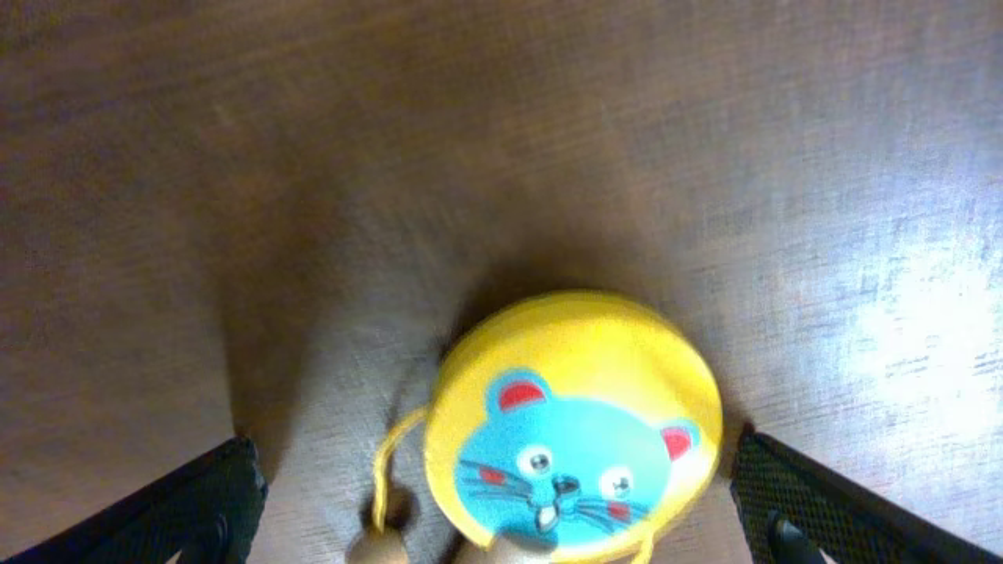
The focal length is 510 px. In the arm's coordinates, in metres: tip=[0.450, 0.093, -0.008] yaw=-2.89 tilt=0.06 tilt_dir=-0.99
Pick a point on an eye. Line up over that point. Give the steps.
Eye: pixel (535, 461)
Going straight down, the gripper lands at: (498, 463)
Error right in the picture ≈ 0.007 m
Error up in the picture ≈ 0.010 m
Picture right, in the arm's axes = (cos(yaw), sin(yaw)) = (cos(-2.89), sin(-2.89)) = (-0.969, -0.249)
Picture up, in the arm's axes = (-sin(yaw), cos(yaw)) = (0.249, -0.969)
Move = error right × picture right + error up × picture up = 0.007 × (-0.969, -0.249) + 0.010 × (0.249, -0.969) = (-0.004, -0.011) m
Goal = tip + move = (0.450, 0.093) + (-0.004, -0.011) = (0.446, 0.082) m
Length of the move = √((-0.004)² + (-0.011)²) = 0.012 m
Lined up before the move (within 0.02 m)? 0.012 < 0.02, so yes
